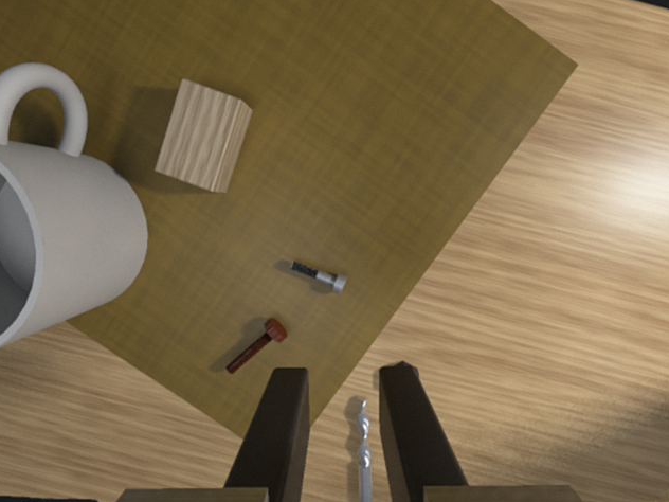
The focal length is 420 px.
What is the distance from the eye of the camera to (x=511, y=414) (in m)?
0.243

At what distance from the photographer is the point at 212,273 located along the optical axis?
0.239m

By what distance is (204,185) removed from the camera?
0.208m

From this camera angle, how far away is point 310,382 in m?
0.245

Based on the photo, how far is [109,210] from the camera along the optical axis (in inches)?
8.00

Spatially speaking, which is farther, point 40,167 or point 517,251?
point 517,251

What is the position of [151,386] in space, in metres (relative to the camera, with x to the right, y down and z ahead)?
(-0.110, 0.081, 0.249)

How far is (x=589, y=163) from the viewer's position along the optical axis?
8.86 inches

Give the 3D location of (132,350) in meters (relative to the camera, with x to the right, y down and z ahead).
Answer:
(-0.120, 0.059, 0.246)

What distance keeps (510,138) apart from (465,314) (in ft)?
0.327

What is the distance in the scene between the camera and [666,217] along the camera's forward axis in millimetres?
227

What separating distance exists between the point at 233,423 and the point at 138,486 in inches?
2.95

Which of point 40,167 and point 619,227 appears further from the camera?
point 619,227

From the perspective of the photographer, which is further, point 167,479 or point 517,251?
point 167,479

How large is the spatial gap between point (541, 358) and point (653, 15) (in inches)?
7.51

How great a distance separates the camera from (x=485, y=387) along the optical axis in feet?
0.794

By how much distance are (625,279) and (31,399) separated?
0.356 meters

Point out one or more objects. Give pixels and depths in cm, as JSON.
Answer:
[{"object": "block", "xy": [203, 137], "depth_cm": 20.5}, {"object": "bolt", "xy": [322, 276], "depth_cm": 22.8}, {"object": "mug", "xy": [64, 217], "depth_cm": 17.0}]
